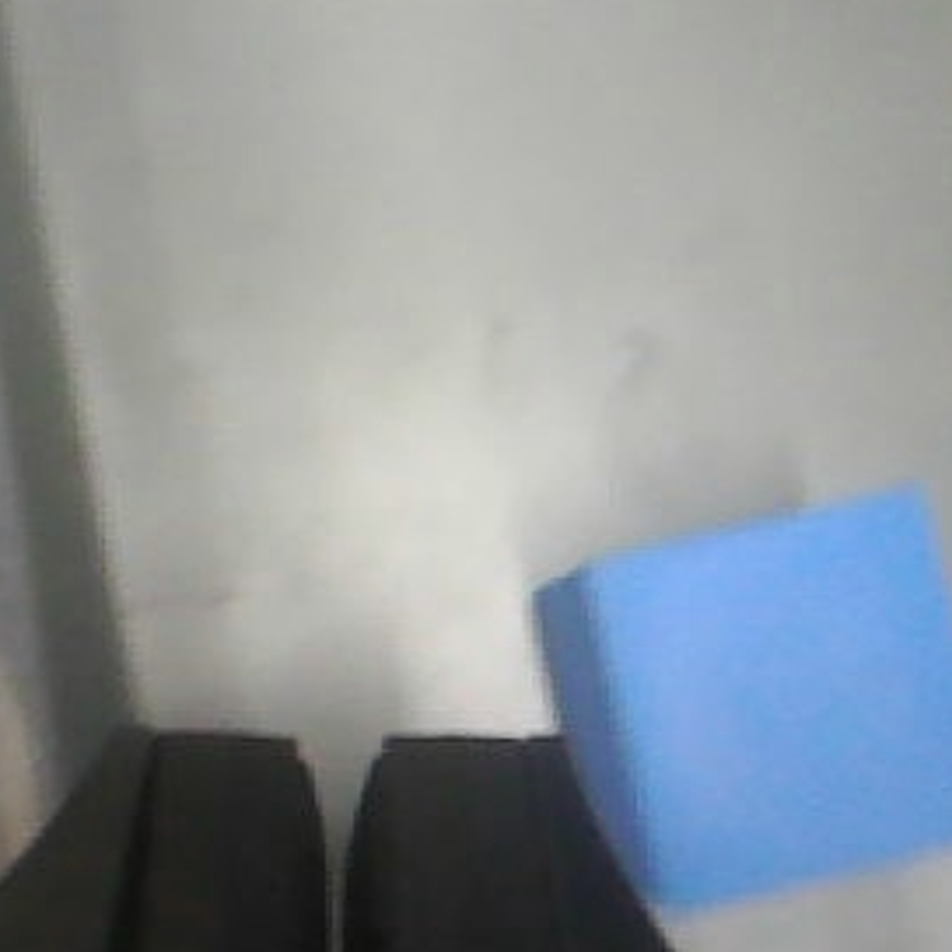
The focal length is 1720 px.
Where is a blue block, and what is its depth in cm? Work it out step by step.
Location: (771, 694)
Edges: (724, 529), (814, 882)
Size in pixels = √((814 - 724)² + (882 - 529)²) = 364 px
Real size ≈ 3.4 cm
Distance = focal length × real size / size in pixels = 1720 × 3.4 / 364 = 16.1 cm
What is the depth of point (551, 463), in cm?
20.7
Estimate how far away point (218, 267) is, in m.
0.21
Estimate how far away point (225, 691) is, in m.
0.20
